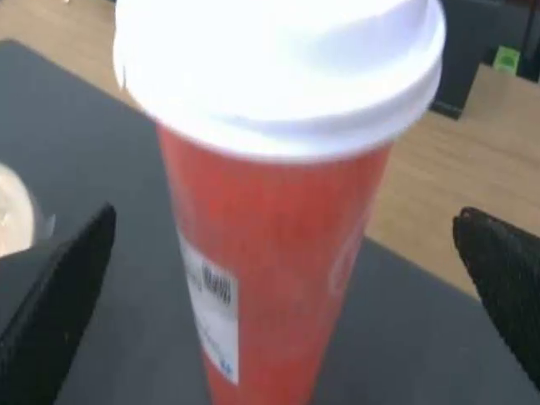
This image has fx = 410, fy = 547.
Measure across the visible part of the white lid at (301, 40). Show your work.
Actual size ≈ 7.8 cm
Edge pixels: (115, 40), (443, 40)
Size in the image = 443 − 115 = 328 px
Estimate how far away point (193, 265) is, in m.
0.135
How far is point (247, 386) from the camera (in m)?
0.168
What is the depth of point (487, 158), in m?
0.365
